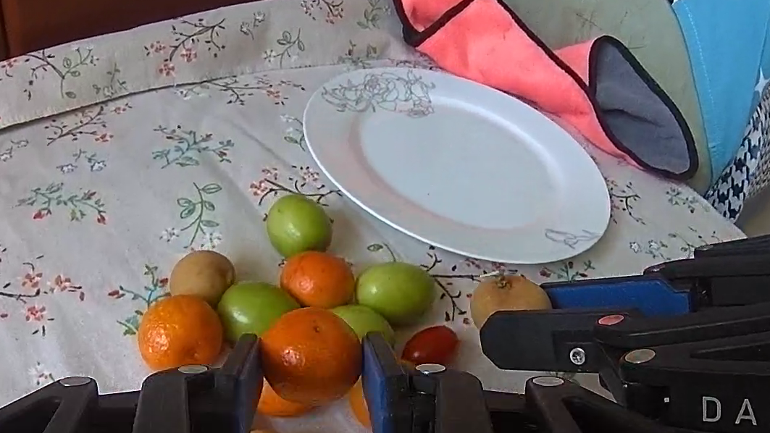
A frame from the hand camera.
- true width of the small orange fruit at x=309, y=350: 3 centimetres
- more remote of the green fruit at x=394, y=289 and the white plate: the white plate
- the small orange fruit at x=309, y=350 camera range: 14 centimetres
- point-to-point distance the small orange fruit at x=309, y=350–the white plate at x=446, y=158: 23 centimetres
